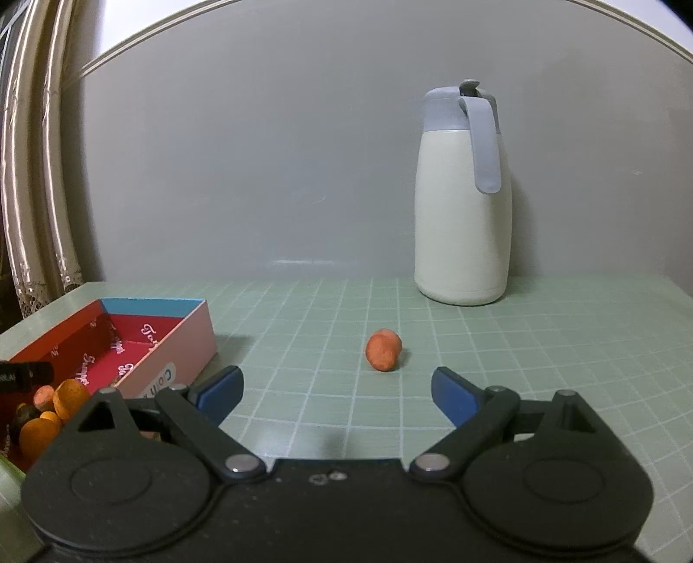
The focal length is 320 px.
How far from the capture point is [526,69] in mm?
348

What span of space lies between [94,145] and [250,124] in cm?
42.4

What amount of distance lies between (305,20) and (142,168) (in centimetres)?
41.5

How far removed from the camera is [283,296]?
1.443ft

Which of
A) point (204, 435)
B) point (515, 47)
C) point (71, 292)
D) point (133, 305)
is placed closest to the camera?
point (204, 435)

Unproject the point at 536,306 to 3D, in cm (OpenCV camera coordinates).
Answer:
(25.1, 1.6, 35.4)

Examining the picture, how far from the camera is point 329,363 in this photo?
0.947ft

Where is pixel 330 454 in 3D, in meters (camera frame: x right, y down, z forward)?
(-0.005, 0.103, 0.189)

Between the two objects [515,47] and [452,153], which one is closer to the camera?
[452,153]

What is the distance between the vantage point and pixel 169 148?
19.70 inches

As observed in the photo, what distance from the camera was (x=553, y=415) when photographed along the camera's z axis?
6.8 centimetres

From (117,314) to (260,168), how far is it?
12.43 inches

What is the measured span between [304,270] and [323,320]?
0.18 meters

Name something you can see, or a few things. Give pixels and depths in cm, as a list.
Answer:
- table (563, 347): 26.8 cm

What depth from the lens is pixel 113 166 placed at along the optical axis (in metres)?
0.53

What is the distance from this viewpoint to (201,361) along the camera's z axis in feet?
0.91

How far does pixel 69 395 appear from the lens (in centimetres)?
18.2

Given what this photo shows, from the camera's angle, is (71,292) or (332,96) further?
(71,292)
